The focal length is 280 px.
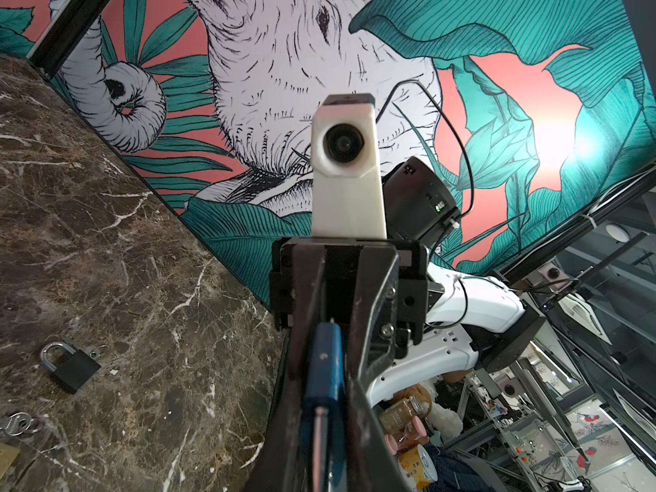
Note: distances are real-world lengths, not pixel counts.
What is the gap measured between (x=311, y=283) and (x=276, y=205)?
55.3cm

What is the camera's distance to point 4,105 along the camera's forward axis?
393 millimetres

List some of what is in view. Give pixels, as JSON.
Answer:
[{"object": "skinny wire", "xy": [451, 127]}]

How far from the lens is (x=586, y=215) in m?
0.675

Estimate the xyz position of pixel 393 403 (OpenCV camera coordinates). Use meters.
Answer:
(0.185, 0.415, 0.800)

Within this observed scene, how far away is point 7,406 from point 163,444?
14.2cm

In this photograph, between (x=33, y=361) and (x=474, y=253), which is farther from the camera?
(x=474, y=253)

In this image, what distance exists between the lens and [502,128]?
2.016 feet

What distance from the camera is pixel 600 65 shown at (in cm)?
57.9

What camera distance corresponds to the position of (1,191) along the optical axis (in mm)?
323

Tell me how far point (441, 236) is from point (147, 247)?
1.517 ft

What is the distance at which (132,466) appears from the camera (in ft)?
0.911

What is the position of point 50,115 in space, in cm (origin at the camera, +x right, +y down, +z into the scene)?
(-47.8, -21.0, 45.7)

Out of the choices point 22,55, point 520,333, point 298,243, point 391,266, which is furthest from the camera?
point 22,55

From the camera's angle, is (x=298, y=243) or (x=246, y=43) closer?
(x=298, y=243)

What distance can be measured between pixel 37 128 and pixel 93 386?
395 mm

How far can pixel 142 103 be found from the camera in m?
0.585

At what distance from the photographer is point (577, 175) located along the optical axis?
0.659m
